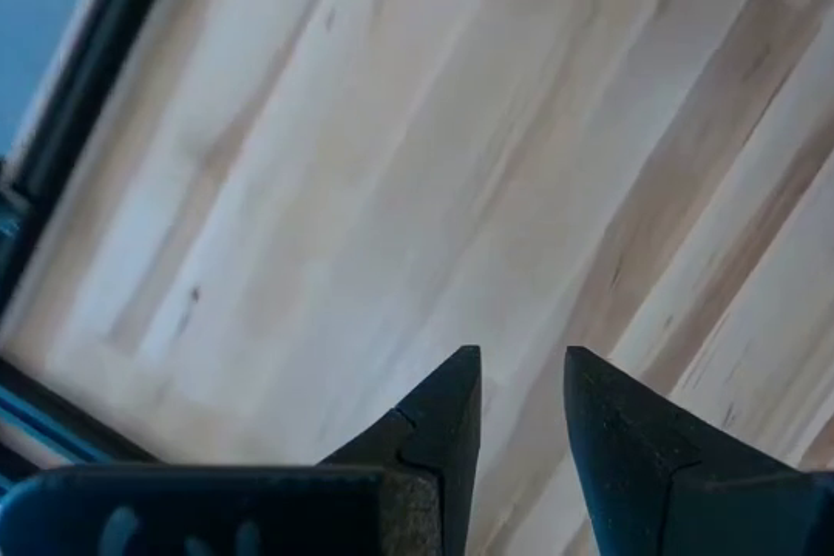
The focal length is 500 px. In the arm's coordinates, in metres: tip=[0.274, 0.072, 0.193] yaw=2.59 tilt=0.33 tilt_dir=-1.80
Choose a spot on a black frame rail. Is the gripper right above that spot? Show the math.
Black frame rail: at (25, 403)
Spot straight below the gripper: (538, 301)
Offset right in the image ≈ -0.344 m
Offset up in the image ≈ -0.069 m
Image right, in the arm's axes = (cos(yaw), sin(yaw)) = (cos(2.59), sin(2.59)) = (-0.852, 0.524)
Image up, in the arm's axes = (-sin(yaw), cos(yaw)) = (-0.524, -0.852)
Move = offset right × image right + offset up × image up = -0.344 × (-0.852, 0.524) + (-0.069) × (-0.524, -0.852) = (0.329, -0.121) m
Goal = tip + move = (0.274, 0.072) + (0.329, -0.121) = (0.603, -0.049) m
Length of the move = √(0.329² + (-0.121)²) = 0.351 m
Lined up (within 0.02 m)? 0.351 ≥ 0.02, so no
